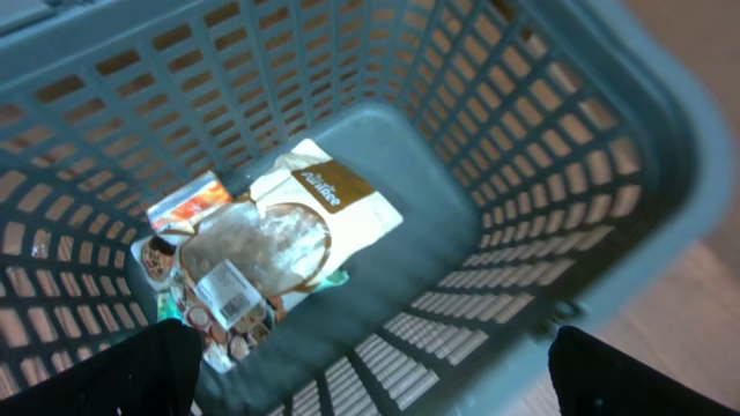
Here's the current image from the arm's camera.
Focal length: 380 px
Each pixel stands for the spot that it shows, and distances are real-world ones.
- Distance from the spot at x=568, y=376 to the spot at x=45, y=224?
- About 35.0 cm
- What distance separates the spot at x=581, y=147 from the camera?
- About 28.6 cm
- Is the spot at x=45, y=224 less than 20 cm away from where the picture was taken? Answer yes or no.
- No
